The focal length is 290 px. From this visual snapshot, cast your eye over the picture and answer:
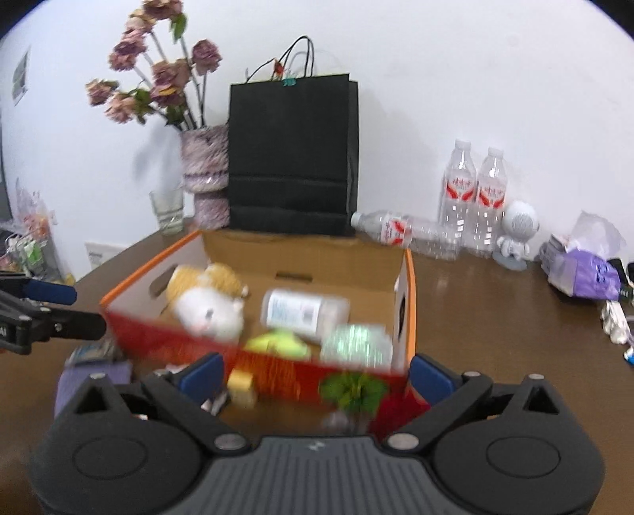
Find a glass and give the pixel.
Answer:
(169, 210)

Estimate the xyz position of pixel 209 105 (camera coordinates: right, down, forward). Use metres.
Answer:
(-0.280, -0.456, 0.613)

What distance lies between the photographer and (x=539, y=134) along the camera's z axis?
42.1cm

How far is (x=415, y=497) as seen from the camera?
3.8cm

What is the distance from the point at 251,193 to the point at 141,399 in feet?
1.813

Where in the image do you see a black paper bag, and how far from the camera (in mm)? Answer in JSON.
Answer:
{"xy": [293, 158], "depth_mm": 515}

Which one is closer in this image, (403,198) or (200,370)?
(200,370)

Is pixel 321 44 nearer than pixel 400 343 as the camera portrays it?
No

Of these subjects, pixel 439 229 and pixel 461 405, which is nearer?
pixel 461 405

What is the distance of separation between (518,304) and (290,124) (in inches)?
19.99

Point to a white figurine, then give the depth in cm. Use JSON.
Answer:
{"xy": [515, 233], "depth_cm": 49.1}

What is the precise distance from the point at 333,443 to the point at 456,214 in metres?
0.573

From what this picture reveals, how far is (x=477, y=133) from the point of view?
1.561ft

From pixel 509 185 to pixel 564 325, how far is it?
0.313 m

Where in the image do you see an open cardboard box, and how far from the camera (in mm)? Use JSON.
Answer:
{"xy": [411, 301], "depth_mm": 284}

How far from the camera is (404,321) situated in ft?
0.951

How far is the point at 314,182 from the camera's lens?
1.720 ft

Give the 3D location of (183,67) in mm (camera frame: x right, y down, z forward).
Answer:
(-257, -412, 400)

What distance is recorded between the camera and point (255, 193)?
1.874ft

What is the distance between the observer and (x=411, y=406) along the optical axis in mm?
205

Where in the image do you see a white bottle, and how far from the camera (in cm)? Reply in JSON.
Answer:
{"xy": [300, 308], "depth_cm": 30.7}

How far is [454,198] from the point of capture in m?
0.514

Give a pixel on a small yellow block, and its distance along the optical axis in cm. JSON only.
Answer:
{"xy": [241, 387], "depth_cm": 24.3}
